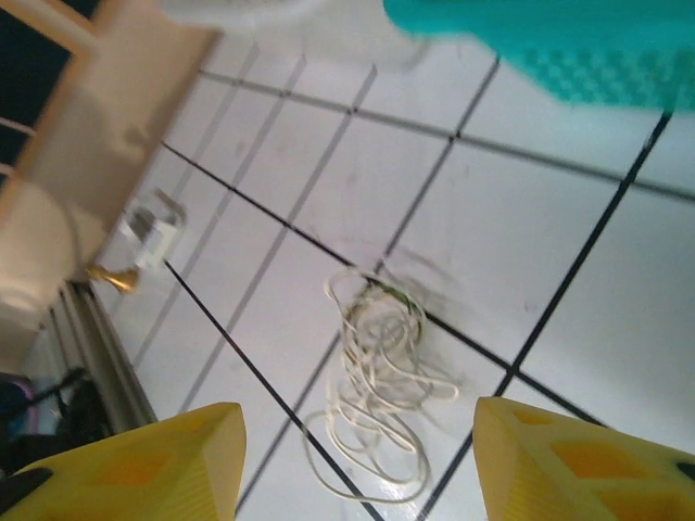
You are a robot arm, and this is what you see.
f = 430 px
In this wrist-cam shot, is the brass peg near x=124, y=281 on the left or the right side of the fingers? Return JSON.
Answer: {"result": "left"}
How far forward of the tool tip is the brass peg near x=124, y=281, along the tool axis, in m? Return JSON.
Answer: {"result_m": 0.333}
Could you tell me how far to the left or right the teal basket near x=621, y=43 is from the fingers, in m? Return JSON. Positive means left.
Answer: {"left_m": -0.068}
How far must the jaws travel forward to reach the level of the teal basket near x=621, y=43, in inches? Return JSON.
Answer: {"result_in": 2.2}
